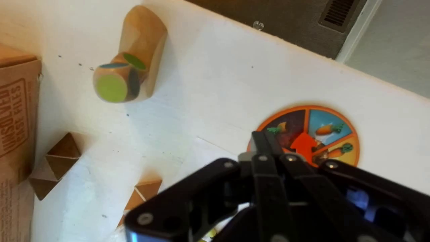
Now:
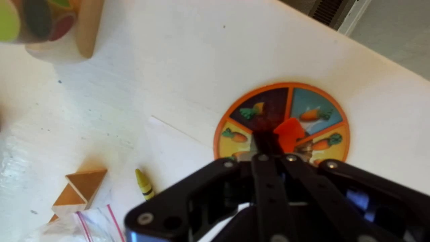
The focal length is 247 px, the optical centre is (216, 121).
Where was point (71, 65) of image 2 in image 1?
[136, 102]
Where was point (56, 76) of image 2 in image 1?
[125, 111]
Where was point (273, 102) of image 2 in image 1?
[294, 121]
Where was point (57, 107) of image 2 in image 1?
[125, 134]
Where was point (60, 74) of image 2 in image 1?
[128, 109]
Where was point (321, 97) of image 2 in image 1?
[333, 115]
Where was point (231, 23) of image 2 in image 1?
[258, 64]
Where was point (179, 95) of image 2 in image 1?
[218, 120]
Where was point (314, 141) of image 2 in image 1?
[329, 150]
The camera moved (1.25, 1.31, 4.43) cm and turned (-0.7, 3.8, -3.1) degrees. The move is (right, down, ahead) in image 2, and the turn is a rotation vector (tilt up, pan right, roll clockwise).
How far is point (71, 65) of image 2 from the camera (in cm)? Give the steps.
Same point in image 1: (136, 102)
Lens distortion: small
With the camera's turn undone = (136, 102) rotated by (0.7, -3.8, 3.1) degrees = (119, 94)
Parallax in x = 119 - 71 = 48 px
Pixels from centre = 119 - 216 = -97 px
Depth = (focal length * move right - pixels from centre * move ahead) / parallax = (247 * 1.25 - (-97) * 4.43) / 48 = (308.75 - (-429.71)) / 48 = 738.46 / 48 = 15.4 cm
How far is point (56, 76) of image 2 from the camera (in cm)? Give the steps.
Same point in image 1: (125, 111)
Lens distortion: small
With the camera's turn undone = (125, 111) rotated by (0.7, -3.8, 3.1) degrees = (107, 102)
Parallax in x = 107 - 56 = 51 px
Pixels from centre = 107 - 216 = -109 px
Depth = (focal length * move right - pixels from centre * move ahead) / parallax = (247 * 1.25 - (-109) * 4.43) / 51 = (308.75 - (-482.87)) / 51 = 791.62 / 51 = 15.5 cm
